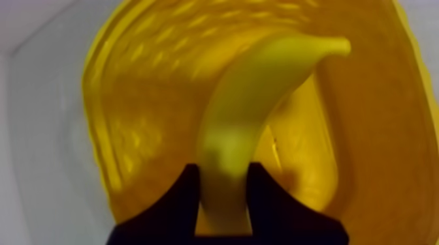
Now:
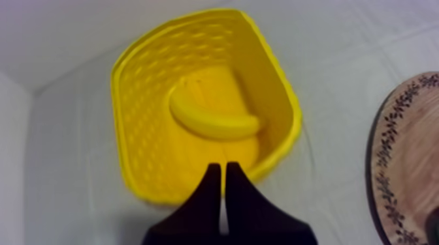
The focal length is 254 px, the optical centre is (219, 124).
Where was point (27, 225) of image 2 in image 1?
[23, 219]
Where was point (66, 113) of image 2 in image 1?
[41, 74]
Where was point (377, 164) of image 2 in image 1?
out of view
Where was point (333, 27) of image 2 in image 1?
out of view
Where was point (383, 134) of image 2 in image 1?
out of view
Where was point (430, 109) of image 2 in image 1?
out of view
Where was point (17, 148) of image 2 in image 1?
out of view
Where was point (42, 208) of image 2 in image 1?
[33, 203]
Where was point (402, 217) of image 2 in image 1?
out of view
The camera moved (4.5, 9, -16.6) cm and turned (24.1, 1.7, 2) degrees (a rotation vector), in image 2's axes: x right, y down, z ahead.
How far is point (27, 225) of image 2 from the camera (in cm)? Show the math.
In image 1: (23, 219)
Lens distortion: too large to triangulate
Estimated depth ≈ 38.4 cm
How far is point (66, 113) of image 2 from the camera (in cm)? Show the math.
In image 1: (41, 74)
Lens distortion: too large to triangulate
Estimated depth ≈ 47.4 cm
